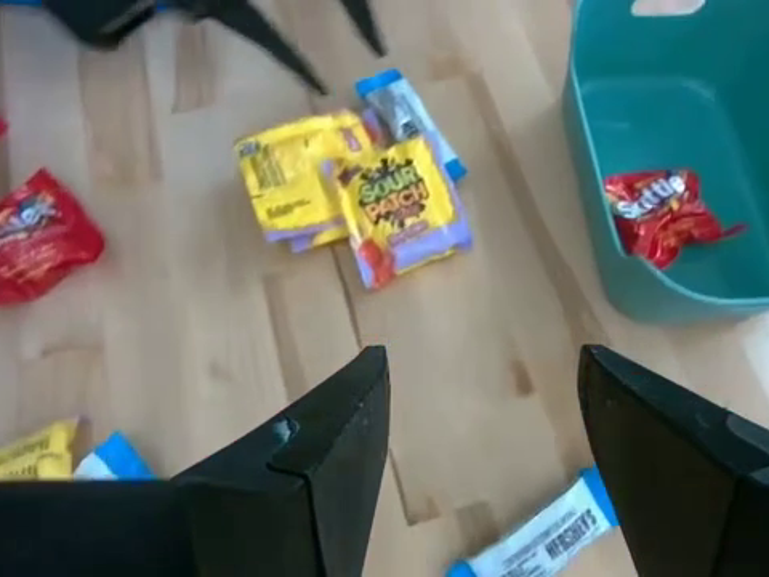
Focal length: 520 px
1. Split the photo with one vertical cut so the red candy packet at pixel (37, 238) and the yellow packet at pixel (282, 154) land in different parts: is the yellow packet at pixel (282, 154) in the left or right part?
right
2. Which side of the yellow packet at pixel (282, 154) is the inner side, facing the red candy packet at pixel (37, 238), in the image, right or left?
left
